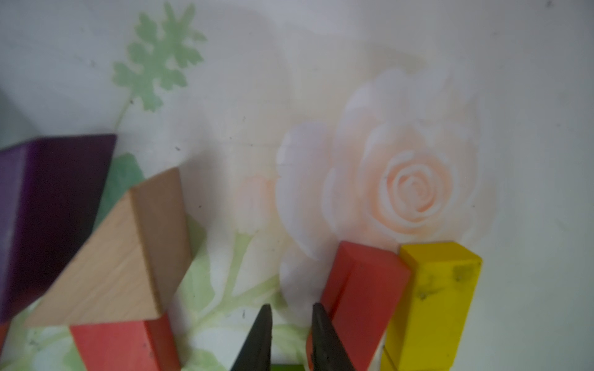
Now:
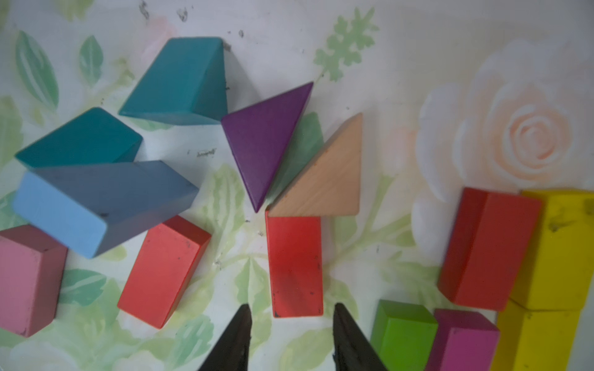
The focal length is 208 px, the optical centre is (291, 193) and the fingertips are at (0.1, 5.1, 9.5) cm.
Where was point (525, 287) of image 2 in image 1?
[397, 351]
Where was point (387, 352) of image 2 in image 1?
out of view
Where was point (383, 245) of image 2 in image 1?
[249, 310]
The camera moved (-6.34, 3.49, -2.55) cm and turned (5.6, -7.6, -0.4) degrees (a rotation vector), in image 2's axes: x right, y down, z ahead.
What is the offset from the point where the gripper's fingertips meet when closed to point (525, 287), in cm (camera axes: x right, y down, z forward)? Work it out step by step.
Same point in image 1: (397, 351)
Lens distortion: small
Without the rotation = (397, 351) rotated by (-5.6, 7.6, 0.4) degrees = (445, 403)
Parallax in y = 403 − 287 = 116 px
Pixels from centre = 403 − 193 = 210 px
Depth = (focal length × move down − pixels from centre × move ahead) / parallax = (208 × 3.49 − 210 × (-2.55)) / 116 = (725.92 − (-535.5)) / 116 = 1261.42 / 116 = 10.9 cm
Right of the camera ≈ 12.3 cm
Down from the camera ≈ 4.6 cm
Offset = (right, down, depth) − fingertips = (12.3, 4.6, 10.9) − (0.1, 5.1, 9.5) = (12.2, -0.5, 1.4) cm
Would the fingertips close on that exact spot? no
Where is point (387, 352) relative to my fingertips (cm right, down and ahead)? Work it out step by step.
Same point in image 1: out of view, so can't triangulate
Estimated depth ≈ 12.3 cm
Right of the camera ≈ 5.7 cm
Down from the camera ≈ 8.8 cm
Offset = (right, down, depth) − fingertips = (5.7, 8.8, 12.3) − (0.1, 5.1, 9.5) = (5.6, 3.7, 2.8) cm
Would the fingertips close on that exact spot? no
